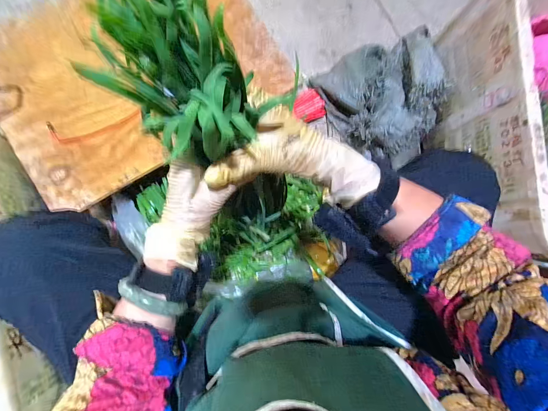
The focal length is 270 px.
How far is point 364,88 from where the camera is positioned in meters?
0.790

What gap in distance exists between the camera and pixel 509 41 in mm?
542

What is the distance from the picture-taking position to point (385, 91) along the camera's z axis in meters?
0.756

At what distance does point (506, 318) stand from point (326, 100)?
2.415ft

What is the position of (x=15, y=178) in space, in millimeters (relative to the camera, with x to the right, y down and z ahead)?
(-529, -54, 553)

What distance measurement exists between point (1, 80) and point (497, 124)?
40.93 inches

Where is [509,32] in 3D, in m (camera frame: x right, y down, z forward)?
(0.468, -0.344, 0.536)

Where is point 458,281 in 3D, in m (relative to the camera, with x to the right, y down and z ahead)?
(0.173, 0.071, 0.252)

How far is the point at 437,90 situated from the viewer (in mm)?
707

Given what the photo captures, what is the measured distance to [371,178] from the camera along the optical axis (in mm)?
268

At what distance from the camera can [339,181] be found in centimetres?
27.1

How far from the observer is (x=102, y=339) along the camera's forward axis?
0.790 ft

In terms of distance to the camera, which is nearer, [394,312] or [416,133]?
[394,312]

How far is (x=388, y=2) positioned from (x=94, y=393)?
1247 millimetres

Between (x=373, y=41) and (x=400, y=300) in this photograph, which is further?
(x=373, y=41)

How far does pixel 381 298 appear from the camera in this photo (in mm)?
364

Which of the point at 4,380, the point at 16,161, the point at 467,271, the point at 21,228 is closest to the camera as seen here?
the point at 467,271

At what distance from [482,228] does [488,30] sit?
61.5cm

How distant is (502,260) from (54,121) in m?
0.765

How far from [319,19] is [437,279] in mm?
953

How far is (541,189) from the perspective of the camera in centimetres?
47.5

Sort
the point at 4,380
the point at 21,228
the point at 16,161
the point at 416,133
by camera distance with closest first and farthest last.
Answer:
the point at 21,228
the point at 4,380
the point at 16,161
the point at 416,133

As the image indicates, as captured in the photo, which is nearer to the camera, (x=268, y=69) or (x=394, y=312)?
(x=394, y=312)
